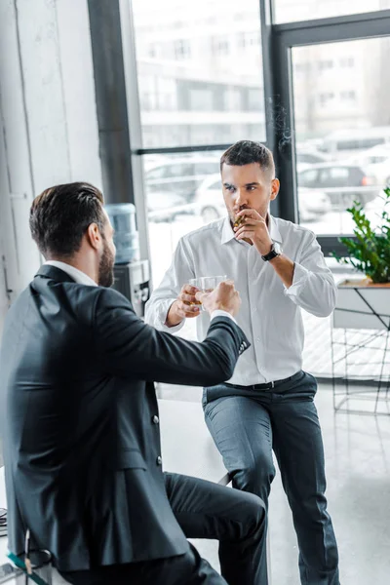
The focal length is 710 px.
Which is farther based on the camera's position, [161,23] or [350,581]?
[161,23]

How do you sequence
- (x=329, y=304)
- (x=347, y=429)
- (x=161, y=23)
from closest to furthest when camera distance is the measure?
(x=329, y=304) → (x=347, y=429) → (x=161, y=23)

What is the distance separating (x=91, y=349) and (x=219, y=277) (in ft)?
2.07

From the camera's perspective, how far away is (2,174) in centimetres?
466

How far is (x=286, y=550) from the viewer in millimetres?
2613

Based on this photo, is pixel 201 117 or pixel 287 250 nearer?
pixel 287 250

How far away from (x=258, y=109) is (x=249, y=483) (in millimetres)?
2677

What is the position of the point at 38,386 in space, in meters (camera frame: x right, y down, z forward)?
(-0.32, 0.20, 1.48)

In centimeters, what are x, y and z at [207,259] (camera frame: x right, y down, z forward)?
(4, -11, 250)

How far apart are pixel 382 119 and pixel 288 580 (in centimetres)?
257

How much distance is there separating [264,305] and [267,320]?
0.05 metres

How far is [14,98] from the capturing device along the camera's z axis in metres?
4.55

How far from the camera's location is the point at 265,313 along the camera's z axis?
2412mm

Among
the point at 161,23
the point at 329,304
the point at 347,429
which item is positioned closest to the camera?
the point at 329,304

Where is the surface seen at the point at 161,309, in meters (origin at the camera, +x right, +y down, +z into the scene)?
(-0.11, 0.06, 2.34)

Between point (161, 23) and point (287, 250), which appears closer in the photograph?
point (287, 250)

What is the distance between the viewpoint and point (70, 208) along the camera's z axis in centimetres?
163

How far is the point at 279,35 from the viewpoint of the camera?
405 centimetres

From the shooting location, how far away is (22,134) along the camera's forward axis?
4559 mm

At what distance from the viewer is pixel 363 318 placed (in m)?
3.64

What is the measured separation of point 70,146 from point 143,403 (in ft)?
10.3

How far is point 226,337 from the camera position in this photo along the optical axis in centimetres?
171

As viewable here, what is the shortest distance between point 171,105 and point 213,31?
508mm
